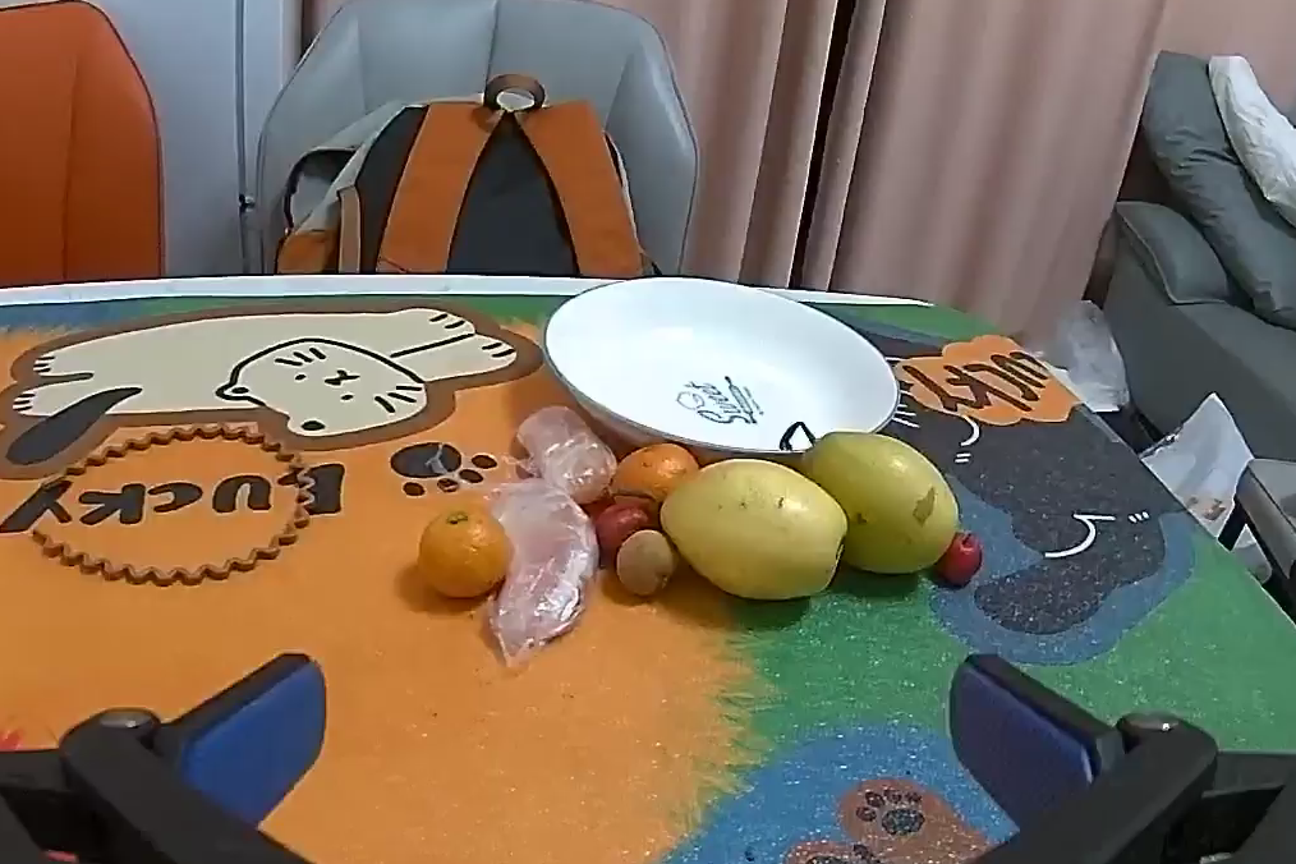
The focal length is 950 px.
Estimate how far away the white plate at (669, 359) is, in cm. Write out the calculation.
Physical size ~ 20.3 cm
Opposite edges: (544, 341), (897, 394)
Size in the image = sqrt((897 - 544)**2 + (394 - 341)**2) = 357 px
Depth = focal length * physical size / size in the image = 950 * 20.3 / 357 = 54.0 cm
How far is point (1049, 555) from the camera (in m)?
0.48
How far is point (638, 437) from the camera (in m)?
0.48
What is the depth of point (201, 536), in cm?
41.0
